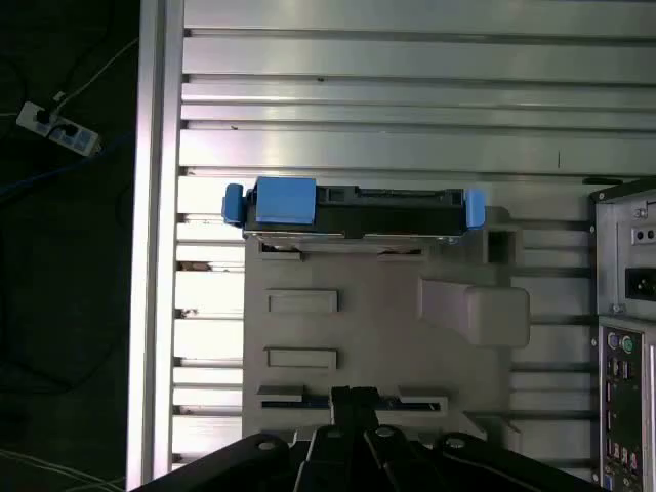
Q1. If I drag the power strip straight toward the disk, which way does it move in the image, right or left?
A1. right

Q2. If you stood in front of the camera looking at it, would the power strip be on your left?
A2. no

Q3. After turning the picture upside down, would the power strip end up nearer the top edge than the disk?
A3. no

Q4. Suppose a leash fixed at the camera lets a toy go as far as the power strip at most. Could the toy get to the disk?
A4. yes

